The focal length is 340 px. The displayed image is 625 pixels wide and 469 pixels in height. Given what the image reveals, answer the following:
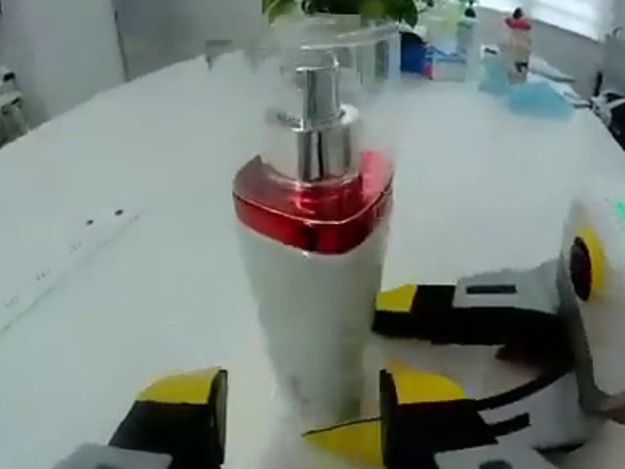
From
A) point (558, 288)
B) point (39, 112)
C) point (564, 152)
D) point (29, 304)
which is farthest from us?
point (39, 112)

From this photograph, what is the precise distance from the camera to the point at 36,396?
14.8 cm

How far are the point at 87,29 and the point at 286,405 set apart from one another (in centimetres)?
277.4

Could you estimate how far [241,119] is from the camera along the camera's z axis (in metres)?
0.466

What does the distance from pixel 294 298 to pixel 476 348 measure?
0.473 feet

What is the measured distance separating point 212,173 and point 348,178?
289 millimetres

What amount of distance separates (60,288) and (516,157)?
1.668 feet

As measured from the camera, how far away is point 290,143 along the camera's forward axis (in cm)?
7.8

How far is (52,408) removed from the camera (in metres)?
0.145

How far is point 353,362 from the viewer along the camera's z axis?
129 mm

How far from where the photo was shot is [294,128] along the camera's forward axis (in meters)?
0.076

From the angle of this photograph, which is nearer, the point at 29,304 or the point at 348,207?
the point at 348,207

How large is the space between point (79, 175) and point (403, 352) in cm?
42.9

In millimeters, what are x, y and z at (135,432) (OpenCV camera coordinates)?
(-43, 51, 66)

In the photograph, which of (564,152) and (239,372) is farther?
(564,152)

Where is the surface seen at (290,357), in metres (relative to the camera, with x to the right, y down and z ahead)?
(-0.008, 0.047, 0.123)

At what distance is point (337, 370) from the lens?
0.126 m

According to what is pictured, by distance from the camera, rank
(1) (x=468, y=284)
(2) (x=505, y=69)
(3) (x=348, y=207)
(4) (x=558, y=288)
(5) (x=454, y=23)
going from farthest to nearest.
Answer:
(5) (x=454, y=23) → (2) (x=505, y=69) → (1) (x=468, y=284) → (4) (x=558, y=288) → (3) (x=348, y=207)

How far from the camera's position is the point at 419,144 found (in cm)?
38.8

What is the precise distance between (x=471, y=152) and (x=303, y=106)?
1.198ft

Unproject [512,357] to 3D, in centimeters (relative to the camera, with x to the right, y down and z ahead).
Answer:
(12.3, 7.7, 17.4)

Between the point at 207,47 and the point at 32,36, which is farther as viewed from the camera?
the point at 207,47

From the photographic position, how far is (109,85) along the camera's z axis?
2173 mm
